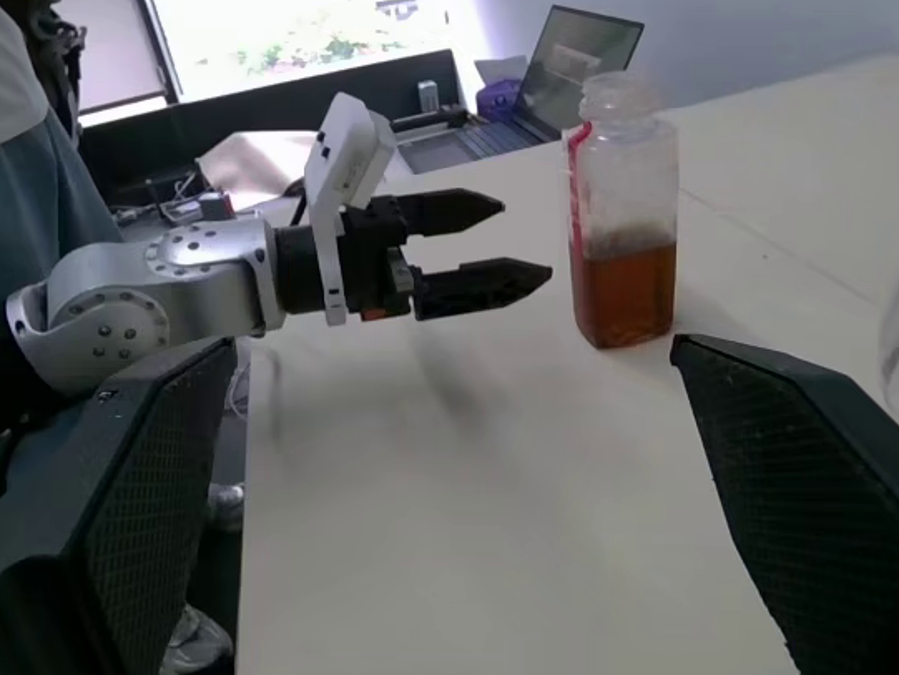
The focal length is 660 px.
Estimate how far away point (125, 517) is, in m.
0.065
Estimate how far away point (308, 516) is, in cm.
33.8
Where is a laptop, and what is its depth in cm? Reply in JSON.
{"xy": [584, 44], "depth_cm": 92.6}
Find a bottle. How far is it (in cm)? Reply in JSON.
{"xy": [623, 152], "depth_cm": 34.2}
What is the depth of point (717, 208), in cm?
53.0
